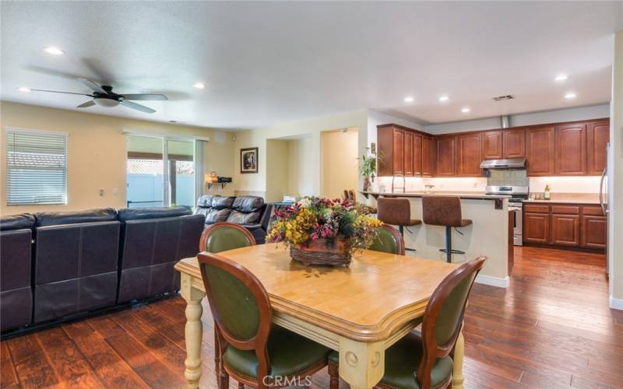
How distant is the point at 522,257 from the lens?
17.2ft

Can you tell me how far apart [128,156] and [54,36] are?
4100 millimetres

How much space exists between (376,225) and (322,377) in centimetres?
104

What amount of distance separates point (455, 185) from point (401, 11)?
18.2 ft

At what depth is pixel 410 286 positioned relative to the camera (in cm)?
139

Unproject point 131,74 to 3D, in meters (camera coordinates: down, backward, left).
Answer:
(-1.44, -3.91, 2.14)

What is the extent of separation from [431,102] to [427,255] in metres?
2.52

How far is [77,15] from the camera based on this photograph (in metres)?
2.56

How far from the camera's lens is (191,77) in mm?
4055

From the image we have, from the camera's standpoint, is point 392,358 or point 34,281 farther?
point 34,281

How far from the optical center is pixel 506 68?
12.2ft

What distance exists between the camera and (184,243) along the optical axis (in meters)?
3.43

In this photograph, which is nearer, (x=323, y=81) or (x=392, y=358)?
(x=392, y=358)

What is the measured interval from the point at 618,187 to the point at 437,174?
433cm

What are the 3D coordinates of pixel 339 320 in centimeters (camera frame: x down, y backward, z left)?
(41, -106, -9)

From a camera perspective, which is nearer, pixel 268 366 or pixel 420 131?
pixel 268 366

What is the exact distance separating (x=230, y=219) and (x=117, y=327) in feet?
9.63

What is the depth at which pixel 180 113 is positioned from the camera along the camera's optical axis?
608 cm

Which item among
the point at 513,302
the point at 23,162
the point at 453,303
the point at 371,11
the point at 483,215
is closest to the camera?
the point at 453,303

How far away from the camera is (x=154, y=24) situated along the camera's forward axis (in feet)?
8.85

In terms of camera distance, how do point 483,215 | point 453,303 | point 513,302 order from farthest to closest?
point 483,215, point 513,302, point 453,303

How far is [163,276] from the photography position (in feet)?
10.8

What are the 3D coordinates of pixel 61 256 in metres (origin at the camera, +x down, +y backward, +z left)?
(0.50, -2.65, 2.02)
